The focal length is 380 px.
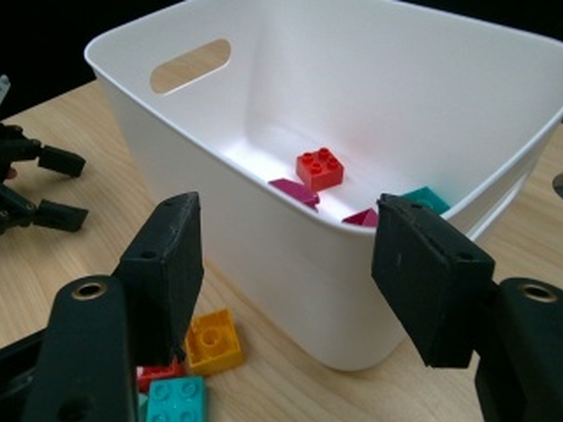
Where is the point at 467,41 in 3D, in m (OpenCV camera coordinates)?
(0.113, -0.104, 0.240)

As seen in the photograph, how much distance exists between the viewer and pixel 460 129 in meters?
0.272

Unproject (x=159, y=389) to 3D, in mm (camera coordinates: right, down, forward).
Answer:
(-71, 104, 217)

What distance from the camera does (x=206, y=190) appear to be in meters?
0.198

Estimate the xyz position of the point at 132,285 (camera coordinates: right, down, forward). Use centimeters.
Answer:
(-2.9, 1.5, 7.3)

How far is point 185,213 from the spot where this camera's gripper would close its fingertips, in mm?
34

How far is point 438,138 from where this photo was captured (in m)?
0.289

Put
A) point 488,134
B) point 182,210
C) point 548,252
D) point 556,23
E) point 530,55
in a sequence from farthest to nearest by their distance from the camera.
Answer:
point 556,23
point 548,252
point 488,134
point 530,55
point 182,210

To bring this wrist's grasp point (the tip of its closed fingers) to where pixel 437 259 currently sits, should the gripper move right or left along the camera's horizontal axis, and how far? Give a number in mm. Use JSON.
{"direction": "right", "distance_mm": 29}

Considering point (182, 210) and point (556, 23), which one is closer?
point (182, 210)

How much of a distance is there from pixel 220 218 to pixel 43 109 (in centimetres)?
41.9

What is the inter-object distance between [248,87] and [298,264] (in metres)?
0.255

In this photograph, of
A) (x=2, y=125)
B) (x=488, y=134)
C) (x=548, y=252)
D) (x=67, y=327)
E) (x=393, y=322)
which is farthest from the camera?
(x=2, y=125)

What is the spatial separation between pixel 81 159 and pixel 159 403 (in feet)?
0.881

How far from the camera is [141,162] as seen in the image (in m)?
0.273

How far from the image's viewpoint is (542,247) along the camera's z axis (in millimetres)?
301

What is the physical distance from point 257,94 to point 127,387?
0.360 metres

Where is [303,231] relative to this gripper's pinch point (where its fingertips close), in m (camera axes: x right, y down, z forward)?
(0.006, -0.001, 0.031)

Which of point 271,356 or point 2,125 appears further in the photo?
point 2,125

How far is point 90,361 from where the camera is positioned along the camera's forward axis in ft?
0.171

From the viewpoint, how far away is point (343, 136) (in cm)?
35.9

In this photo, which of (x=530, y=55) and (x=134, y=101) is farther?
(x=530, y=55)

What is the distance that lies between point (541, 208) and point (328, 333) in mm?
241

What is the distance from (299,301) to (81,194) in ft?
0.920

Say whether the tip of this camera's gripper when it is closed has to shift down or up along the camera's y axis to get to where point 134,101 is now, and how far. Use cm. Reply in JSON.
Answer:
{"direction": "up", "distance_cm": 6.6}

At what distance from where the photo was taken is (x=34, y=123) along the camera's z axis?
1.518 ft

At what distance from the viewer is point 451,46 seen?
24.8cm
